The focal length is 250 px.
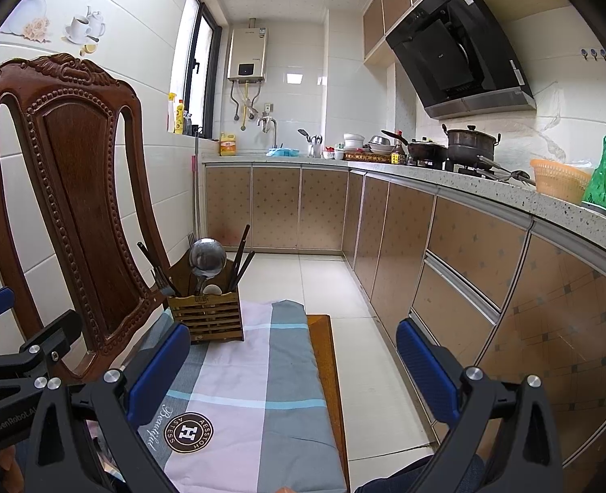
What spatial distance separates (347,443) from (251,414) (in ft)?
1.743

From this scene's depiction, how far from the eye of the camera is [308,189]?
1929 millimetres

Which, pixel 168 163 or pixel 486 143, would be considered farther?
pixel 168 163

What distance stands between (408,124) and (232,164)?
147.9 centimetres

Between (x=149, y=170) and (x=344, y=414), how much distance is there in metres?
1.346

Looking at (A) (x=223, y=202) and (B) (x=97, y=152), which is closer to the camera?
(B) (x=97, y=152)

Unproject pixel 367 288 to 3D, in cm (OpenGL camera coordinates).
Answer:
(38.4, -24.9, -142.3)

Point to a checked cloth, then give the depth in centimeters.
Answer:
[249,377], 40.4 centimeters

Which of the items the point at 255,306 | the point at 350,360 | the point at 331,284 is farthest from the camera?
the point at 331,284

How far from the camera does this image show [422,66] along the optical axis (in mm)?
1105

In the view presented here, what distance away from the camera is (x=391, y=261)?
111.1 cm

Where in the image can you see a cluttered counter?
(500, 179)

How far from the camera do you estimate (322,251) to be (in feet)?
6.980

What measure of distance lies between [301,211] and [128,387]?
196.2 centimetres

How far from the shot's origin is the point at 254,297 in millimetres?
1462

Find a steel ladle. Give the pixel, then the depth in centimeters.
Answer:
(206, 254), 38.5 centimeters

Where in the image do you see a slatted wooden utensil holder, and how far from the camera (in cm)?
(206, 317), 45.4 cm

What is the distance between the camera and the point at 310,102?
6.882ft

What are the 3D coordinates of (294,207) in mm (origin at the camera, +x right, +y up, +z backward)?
(-69, 314, -1976)

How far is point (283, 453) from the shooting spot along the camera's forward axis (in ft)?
0.836

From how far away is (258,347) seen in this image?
1.583 ft
